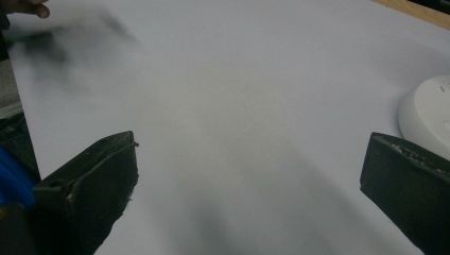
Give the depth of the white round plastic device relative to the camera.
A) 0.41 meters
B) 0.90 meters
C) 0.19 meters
C
